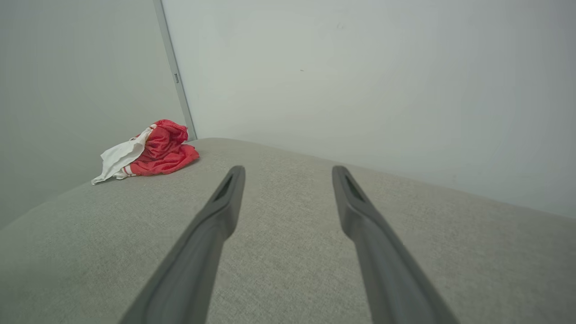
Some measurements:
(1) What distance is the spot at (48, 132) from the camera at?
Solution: approx. 63 centimetres
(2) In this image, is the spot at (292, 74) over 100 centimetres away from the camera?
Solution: nope
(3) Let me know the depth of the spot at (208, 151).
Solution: approx. 53 centimetres
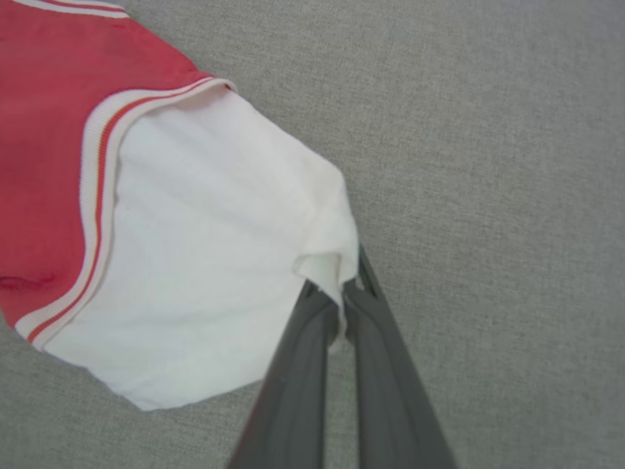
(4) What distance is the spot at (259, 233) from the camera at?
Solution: approx. 14 centimetres
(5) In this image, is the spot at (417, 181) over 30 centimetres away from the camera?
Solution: nope
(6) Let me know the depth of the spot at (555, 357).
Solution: approx. 15 centimetres
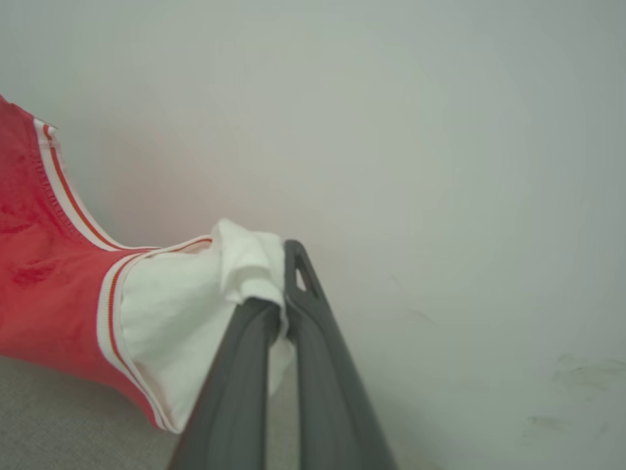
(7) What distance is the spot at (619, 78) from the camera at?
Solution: approx. 27 centimetres
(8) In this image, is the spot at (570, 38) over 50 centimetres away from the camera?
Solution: nope
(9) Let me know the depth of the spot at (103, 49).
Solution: approx. 36 centimetres
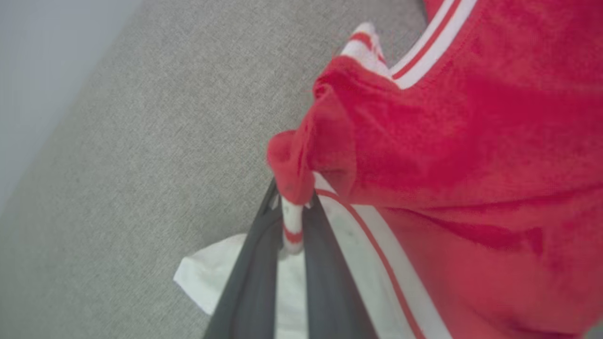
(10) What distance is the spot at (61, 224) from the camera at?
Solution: approx. 19 centimetres
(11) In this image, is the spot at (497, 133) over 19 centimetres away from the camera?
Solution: nope
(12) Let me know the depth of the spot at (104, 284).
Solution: approx. 17 centimetres
